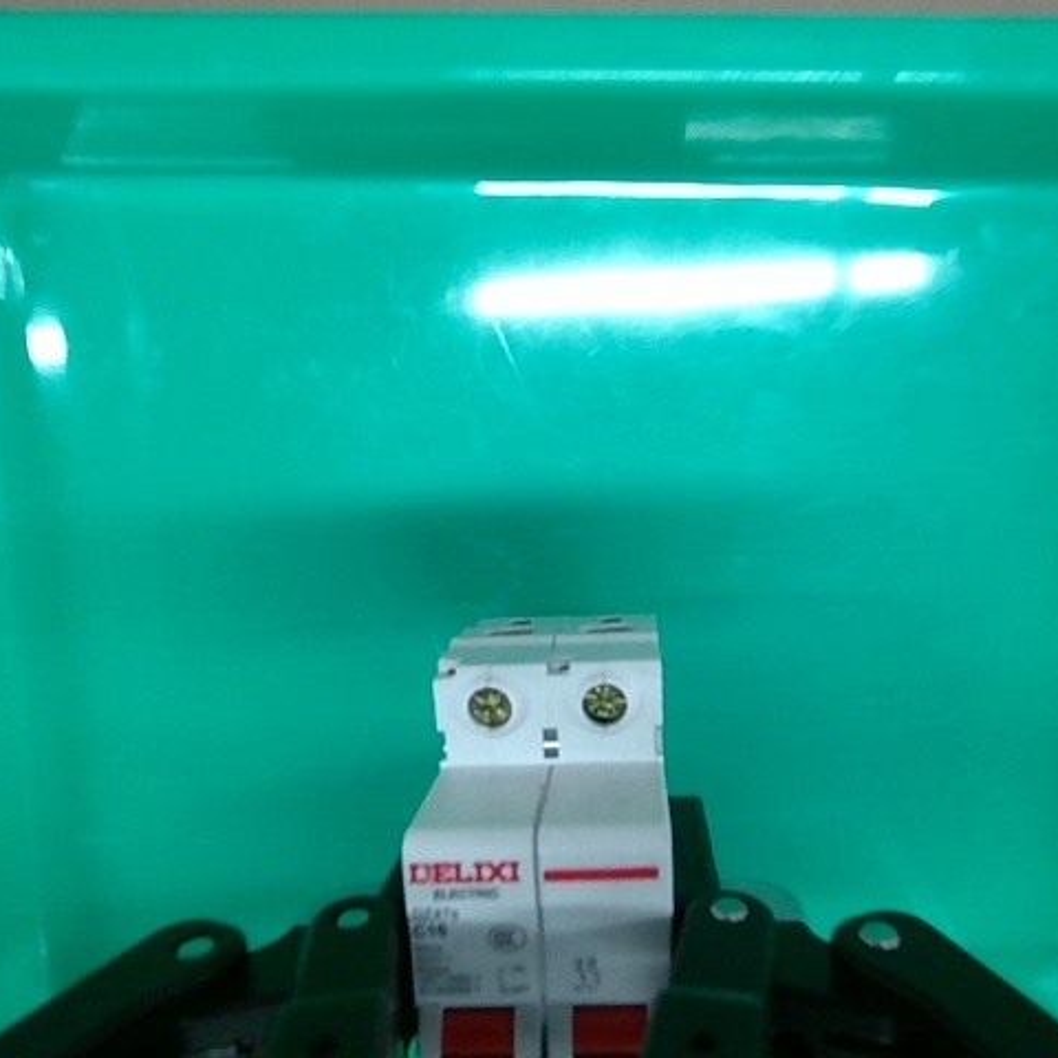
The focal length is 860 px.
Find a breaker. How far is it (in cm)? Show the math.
Position in the image: (538, 843)
Edges: (406, 836), (671, 836)
Span in the image = 671 - 406 = 265 px
Real span ~ 3.6 cm
Depth = focal length * real span / span in the image = 860 * 3.6 / 265 = 11.7 cm
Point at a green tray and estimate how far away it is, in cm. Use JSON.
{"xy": [867, 351], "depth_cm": 20.4}
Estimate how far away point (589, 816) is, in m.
0.117
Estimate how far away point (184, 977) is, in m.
0.102
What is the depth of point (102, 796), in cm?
22.0
